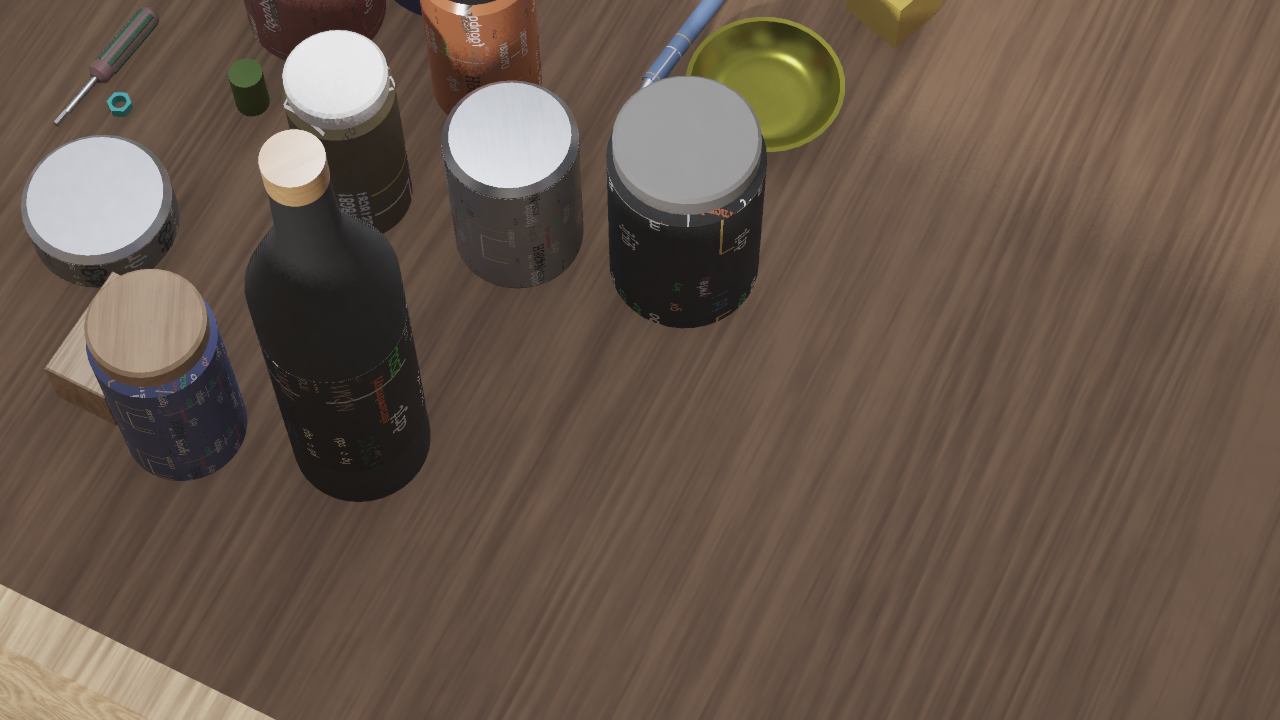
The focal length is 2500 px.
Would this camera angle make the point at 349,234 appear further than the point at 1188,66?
No

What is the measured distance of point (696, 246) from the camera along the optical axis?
132.2 centimetres

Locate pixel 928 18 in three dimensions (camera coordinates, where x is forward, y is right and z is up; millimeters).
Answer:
(1503, 173, 205)

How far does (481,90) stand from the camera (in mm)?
1354

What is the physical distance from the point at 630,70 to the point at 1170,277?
1.110 feet

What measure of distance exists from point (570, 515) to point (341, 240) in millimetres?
260

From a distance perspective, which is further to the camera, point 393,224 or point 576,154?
point 393,224

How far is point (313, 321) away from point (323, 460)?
0.499 ft

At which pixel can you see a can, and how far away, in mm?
(100, 209), 1409 mm

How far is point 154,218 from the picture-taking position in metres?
1.406

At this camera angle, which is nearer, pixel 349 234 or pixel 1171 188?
pixel 349 234

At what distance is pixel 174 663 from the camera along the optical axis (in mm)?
1326

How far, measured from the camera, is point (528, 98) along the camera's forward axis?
135.2cm

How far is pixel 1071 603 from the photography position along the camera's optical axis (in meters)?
1.339

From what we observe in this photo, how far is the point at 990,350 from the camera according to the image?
1407mm

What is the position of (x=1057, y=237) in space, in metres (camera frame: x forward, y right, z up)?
(1.438, 0.240, 0.070)

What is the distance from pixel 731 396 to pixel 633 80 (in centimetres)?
21.5

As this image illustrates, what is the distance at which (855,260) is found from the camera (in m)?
1.432
